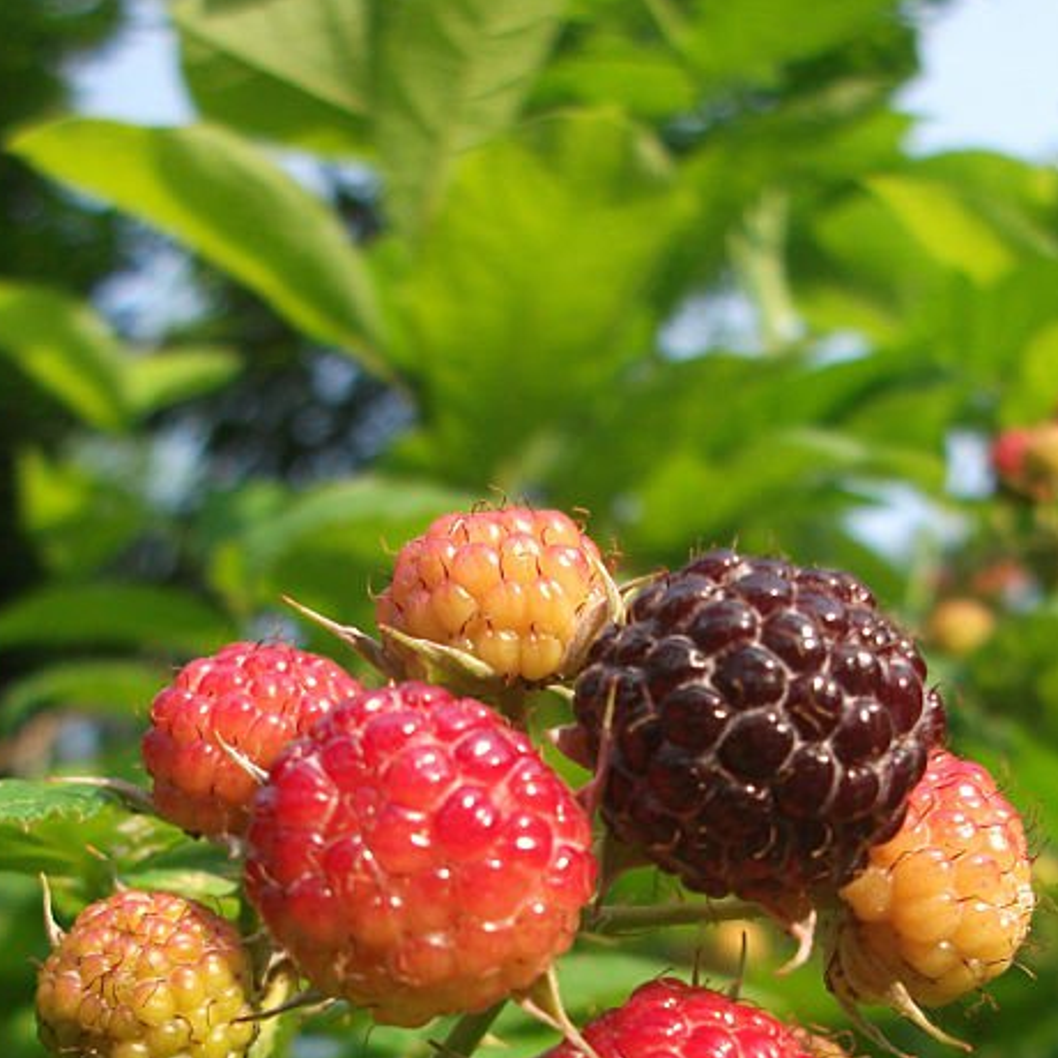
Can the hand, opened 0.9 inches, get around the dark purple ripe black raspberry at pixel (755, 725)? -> Yes
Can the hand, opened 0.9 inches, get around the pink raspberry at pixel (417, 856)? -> Yes
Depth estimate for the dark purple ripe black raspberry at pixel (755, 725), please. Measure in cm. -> 9.6
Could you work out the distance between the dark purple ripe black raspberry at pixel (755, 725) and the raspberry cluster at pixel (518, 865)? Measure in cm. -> 1.0
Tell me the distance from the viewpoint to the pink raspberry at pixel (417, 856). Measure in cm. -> 9.2
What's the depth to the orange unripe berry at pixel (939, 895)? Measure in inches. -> 4.0
